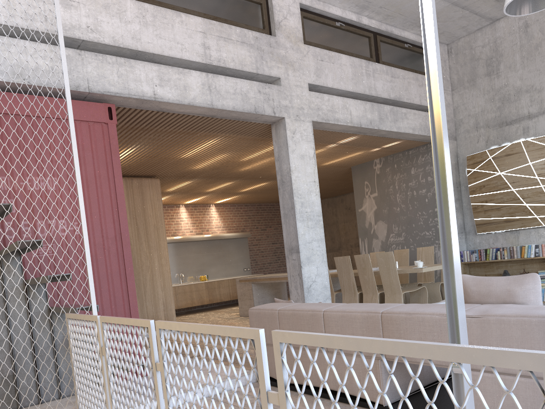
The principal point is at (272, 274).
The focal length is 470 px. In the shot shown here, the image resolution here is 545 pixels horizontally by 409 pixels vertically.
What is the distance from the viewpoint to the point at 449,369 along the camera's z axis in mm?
1081

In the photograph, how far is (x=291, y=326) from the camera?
14.1ft

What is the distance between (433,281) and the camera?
8.54 m

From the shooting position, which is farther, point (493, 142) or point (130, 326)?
point (493, 142)

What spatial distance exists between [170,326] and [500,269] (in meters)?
8.25

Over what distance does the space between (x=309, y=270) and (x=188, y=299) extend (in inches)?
276

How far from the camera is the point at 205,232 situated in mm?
14772

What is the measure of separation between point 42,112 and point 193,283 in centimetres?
866

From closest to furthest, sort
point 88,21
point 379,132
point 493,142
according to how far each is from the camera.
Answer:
point 88,21, point 379,132, point 493,142

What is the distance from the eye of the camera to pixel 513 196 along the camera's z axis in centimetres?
832

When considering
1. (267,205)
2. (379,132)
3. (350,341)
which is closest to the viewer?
(350,341)

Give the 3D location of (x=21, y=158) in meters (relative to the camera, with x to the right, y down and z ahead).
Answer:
(-2.52, -1.16, 4.68)

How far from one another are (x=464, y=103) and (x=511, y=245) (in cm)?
292

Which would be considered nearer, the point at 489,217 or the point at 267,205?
the point at 489,217

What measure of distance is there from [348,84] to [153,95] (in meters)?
3.44

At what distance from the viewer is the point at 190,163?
891 cm

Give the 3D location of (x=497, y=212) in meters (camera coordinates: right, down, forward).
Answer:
(4.19, -1.15, 8.67)

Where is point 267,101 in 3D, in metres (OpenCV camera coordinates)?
(-0.07, -2.39, 6.46)

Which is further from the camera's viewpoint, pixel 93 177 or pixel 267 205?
pixel 267 205

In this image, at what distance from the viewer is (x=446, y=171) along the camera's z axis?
223 cm

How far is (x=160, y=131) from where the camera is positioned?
6676 millimetres

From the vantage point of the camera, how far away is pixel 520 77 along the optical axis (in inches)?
326

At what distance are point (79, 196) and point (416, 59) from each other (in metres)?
7.40
